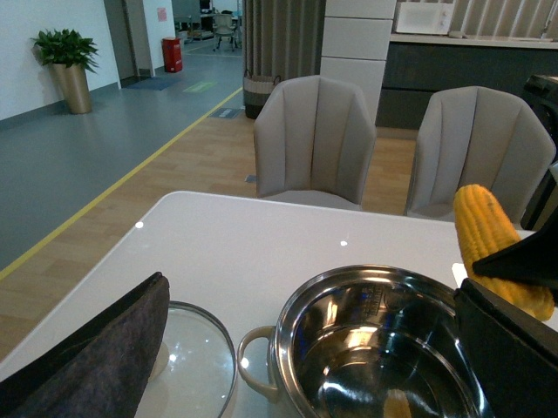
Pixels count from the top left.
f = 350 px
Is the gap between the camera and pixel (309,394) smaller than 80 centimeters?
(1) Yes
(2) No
(1) Yes
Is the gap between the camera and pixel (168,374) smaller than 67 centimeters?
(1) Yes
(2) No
(1) Yes
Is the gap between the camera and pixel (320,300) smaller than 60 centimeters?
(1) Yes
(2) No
(1) Yes
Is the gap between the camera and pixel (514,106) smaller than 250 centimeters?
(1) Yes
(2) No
(1) Yes
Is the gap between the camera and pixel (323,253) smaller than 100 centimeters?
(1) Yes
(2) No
(1) Yes
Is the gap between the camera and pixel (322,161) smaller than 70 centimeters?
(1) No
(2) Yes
(1) No
